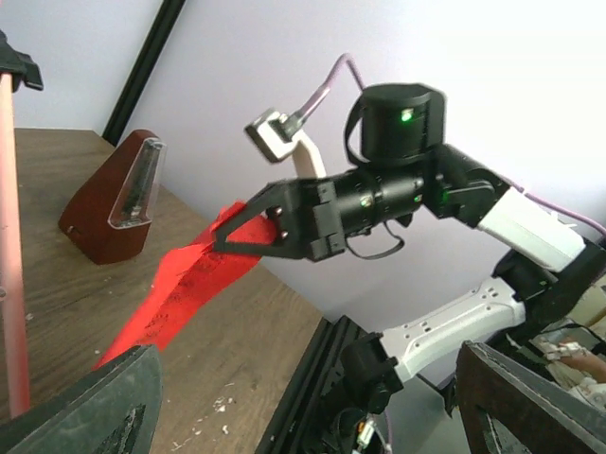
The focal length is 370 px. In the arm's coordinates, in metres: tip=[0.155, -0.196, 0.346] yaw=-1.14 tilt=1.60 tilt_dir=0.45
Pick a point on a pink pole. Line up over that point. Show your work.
Pink pole: pixel (11, 269)
Spot straight below the gripper: below the image
Gap right in the image ≈ -0.148 m
Gap up in the image ≈ 0.162 m
Image right, in the arm's axes = (cos(yaw), sin(yaw)) = (cos(-1.14), sin(-1.14)) = (0.418, -0.909)
Image up, in the arm's axes = (-sin(yaw), cos(yaw)) = (0.909, 0.418)
Move = gap right · image right + gap up · image up = -0.148 · (0.418, -0.909) + 0.162 · (0.909, 0.418) = (0.085, 0.202) m
Goal = tip + move = (0.155, -0.196) + (0.085, 0.202) = (0.240, 0.006) m
Distance to move = √(0.085² + 0.202²) = 0.219 m
Lined up before moving (within 0.02 m)? 0.219 ≥ 0.02, so no
